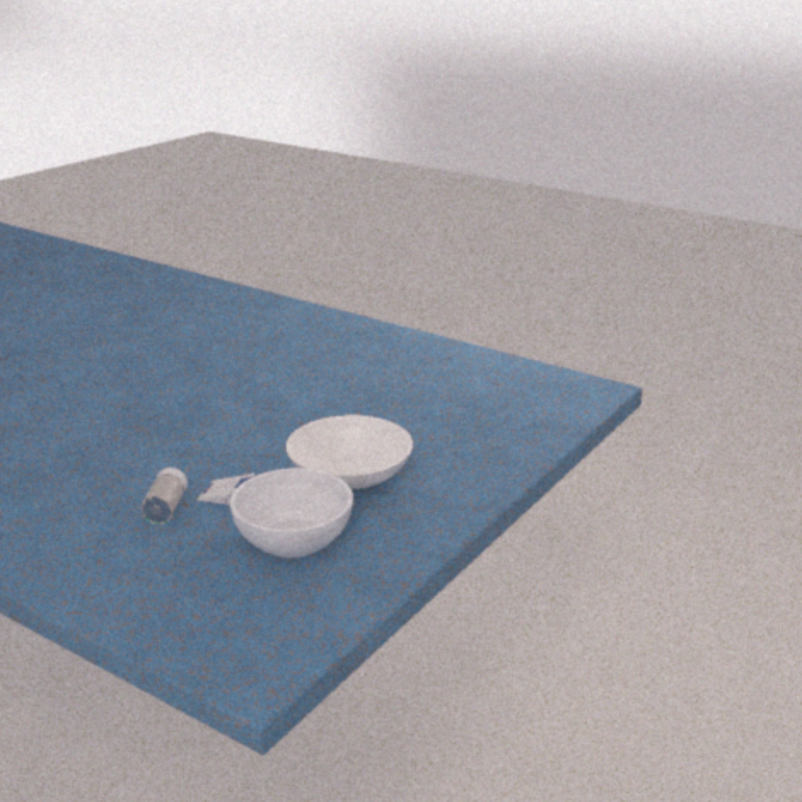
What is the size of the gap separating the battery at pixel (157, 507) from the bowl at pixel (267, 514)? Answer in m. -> Around 0.073 m
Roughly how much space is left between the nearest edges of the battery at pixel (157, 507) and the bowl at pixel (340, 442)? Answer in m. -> Around 0.112 m
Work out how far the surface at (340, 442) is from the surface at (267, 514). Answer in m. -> Around 0.168 m
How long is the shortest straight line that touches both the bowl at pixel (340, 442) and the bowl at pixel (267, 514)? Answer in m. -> Around 0.012 m
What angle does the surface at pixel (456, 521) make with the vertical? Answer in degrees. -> Around 90 degrees
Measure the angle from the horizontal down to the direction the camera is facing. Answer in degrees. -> Around 26 degrees
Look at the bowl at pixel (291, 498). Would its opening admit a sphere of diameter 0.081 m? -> Yes
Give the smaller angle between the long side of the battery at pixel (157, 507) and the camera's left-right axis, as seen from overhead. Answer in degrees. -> Around 86 degrees
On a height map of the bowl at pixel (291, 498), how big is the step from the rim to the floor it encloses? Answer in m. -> Around 0.046 m
